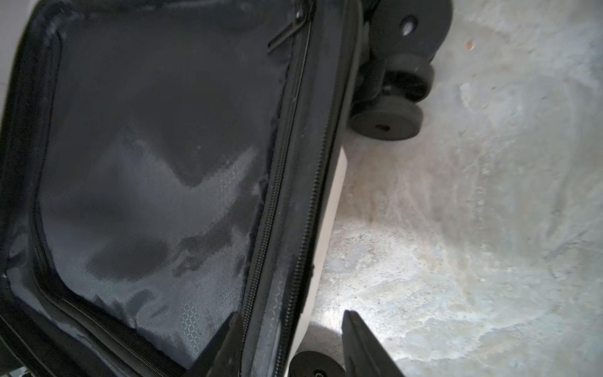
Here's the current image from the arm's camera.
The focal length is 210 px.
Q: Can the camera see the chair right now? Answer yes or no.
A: no
Q: wheels visible? Answer yes or no.
A: yes
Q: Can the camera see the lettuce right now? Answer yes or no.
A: no
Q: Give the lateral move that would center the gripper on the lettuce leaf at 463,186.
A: I can't find the lettuce leaf in this picture.
